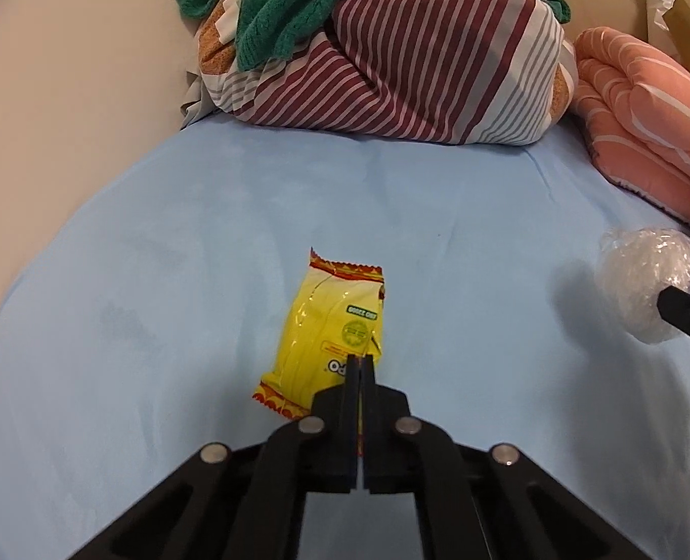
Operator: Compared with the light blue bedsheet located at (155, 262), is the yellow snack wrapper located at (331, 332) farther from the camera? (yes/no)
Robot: No.
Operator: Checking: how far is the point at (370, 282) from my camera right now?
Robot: 5.7 inches.
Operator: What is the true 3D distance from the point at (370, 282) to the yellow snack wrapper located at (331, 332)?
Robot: 1.2 inches.
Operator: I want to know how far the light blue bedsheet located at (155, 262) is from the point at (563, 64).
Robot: 19.1 inches.
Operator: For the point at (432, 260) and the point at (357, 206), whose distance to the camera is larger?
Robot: The point at (357, 206).
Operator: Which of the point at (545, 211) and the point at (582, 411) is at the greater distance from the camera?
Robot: The point at (545, 211).
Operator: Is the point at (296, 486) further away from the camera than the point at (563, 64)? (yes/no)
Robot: No.
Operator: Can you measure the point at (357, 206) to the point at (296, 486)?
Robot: 8.0 inches.
